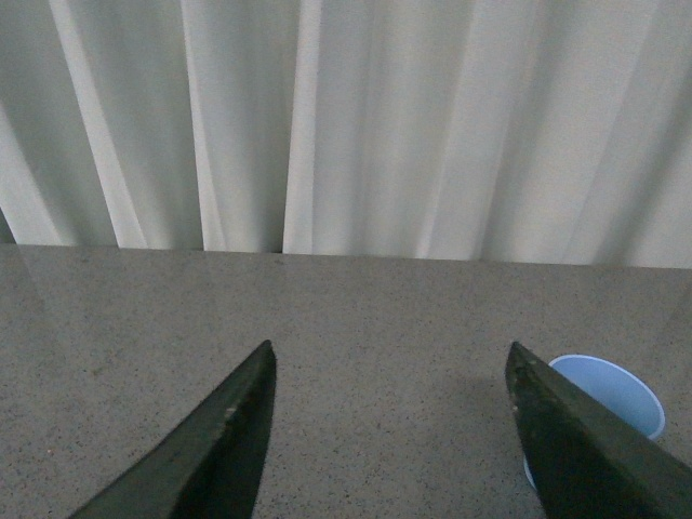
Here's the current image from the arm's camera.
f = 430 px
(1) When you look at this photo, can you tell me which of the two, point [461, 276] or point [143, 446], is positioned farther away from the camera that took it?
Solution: point [461, 276]
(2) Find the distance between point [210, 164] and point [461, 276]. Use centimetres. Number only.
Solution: 37.9
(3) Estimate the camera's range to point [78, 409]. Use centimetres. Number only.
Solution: 40.2
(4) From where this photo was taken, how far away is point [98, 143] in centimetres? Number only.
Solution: 55.0
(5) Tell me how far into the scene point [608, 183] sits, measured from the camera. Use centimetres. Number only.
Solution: 58.6
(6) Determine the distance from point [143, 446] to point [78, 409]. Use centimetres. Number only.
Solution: 8.5
